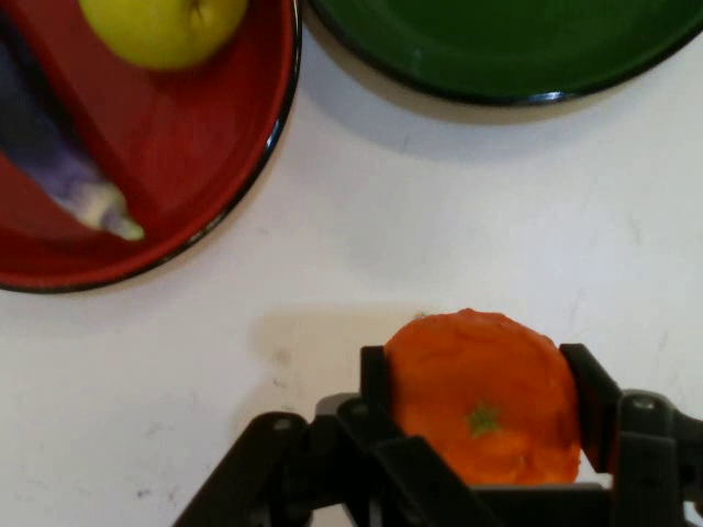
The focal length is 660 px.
Which one's further back, point column 102, row 101 or the orange at column 483, row 397?
Answer: point column 102, row 101
What distance separates the orange at column 483, row 397 from point column 614, row 226 in cm? Leave out the unit.
Answer: 19
Estimate the camera's range to point column 614, row 226. (Unit: cm) Leave out the unit.
Answer: 32
